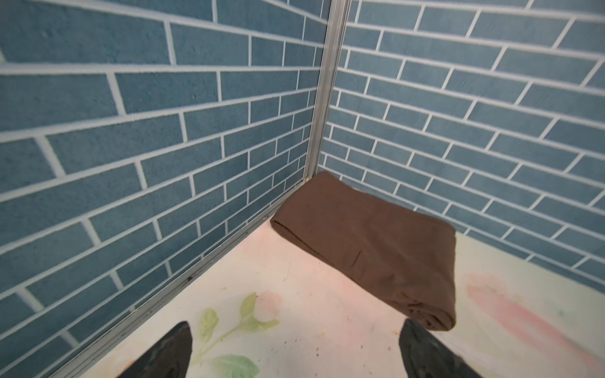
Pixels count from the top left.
How far does the spot at pixel 144,46 lie from the point of view of this shot (mm)? A rough figure will do. Tell me briefly.
=> Approximately 206 mm.
Find the distance between the spot at pixel 347,14 and the camera. Report lengths in mm. A rough figure will do. Tell me briefly.
=> Roughly 451 mm.
Which is farther away in this picture, the spot at pixel 439,318 or the spot at pixel 389,182? Answer in a sentence.
=> The spot at pixel 389,182 is further away.
